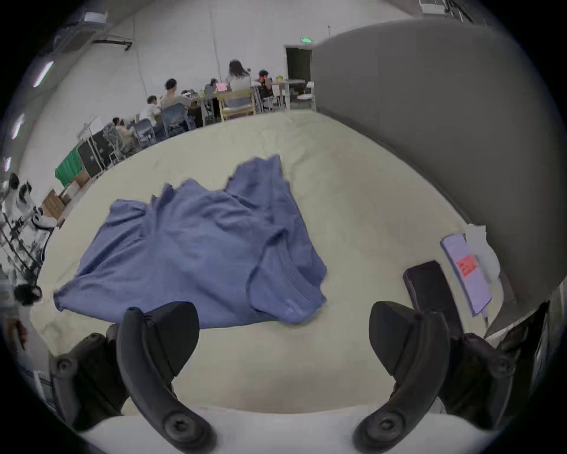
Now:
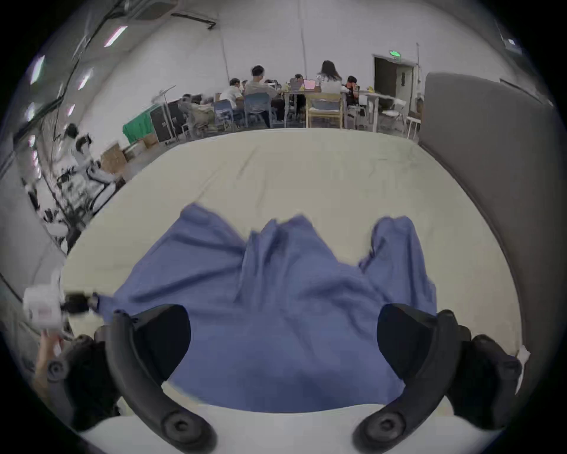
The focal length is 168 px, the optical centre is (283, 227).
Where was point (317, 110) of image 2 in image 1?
[230, 108]
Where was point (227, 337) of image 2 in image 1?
[134, 264]
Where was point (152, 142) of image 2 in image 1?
[84, 179]
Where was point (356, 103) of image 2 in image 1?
[270, 94]
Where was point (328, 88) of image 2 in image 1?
[237, 86]
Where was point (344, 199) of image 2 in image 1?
[223, 158]
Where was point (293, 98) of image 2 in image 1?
[209, 104]
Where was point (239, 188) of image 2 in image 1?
[150, 178]
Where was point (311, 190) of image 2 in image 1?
[200, 161]
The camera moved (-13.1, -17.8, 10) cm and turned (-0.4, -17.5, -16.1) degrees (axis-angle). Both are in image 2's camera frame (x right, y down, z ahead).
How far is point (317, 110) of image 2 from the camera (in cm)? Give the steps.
In image 1: (230, 108)
Lens distortion: too large to triangulate
Estimated depth ~ 212.0 cm
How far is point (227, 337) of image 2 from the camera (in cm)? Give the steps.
In image 1: (134, 264)
Lens distortion: too large to triangulate
Estimated depth ~ 22.3 cm
